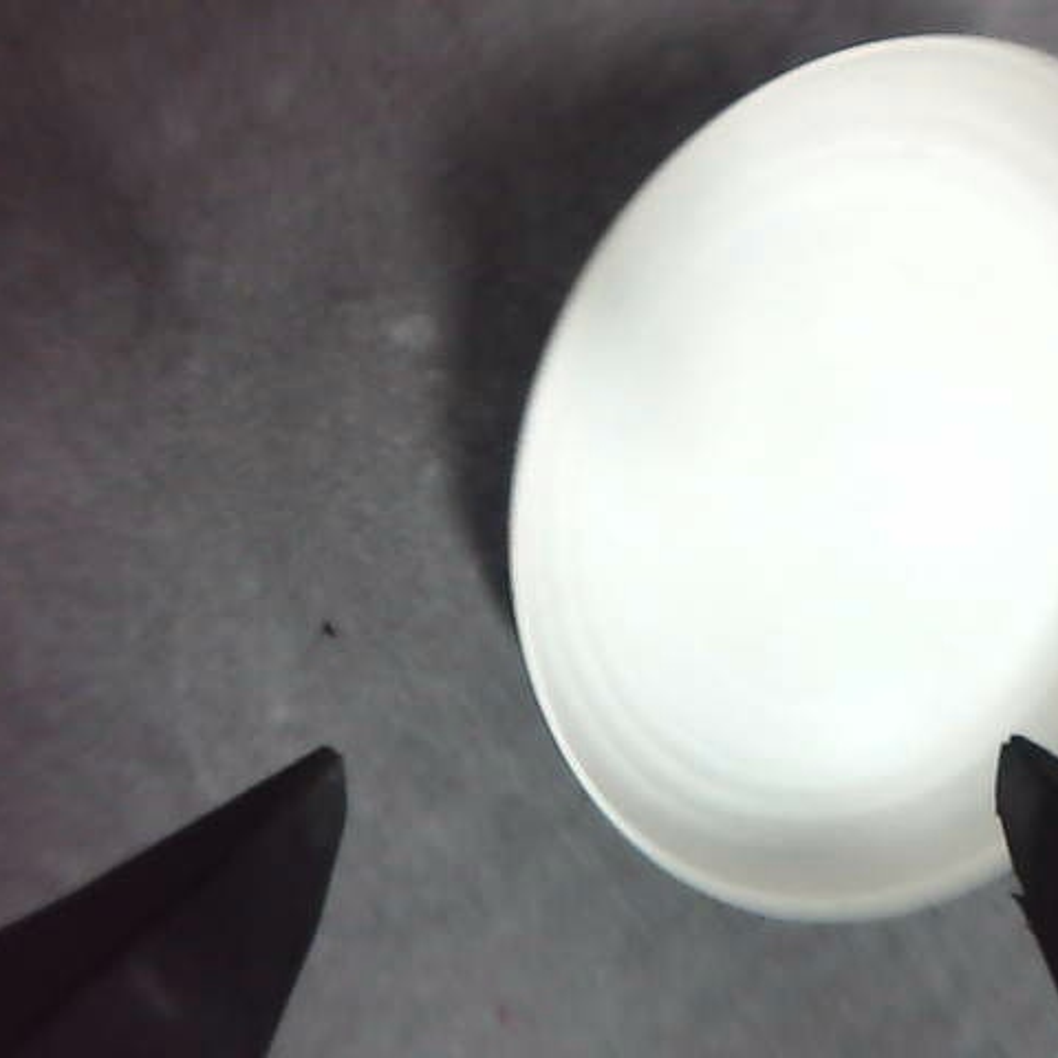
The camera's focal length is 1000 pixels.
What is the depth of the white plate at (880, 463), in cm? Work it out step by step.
Actual size ≈ 21.2 cm
Opposite edges: (708, 893), (1055, 61)
Size in the image = √((1055 - 708)² + (893 - 61)²) = 901 px
Depth = focal length × actual size / size in the image = 1000 × 21.2 / 901 = 23.5 cm
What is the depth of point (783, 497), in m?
0.247
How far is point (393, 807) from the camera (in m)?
0.236
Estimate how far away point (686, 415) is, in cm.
23.2
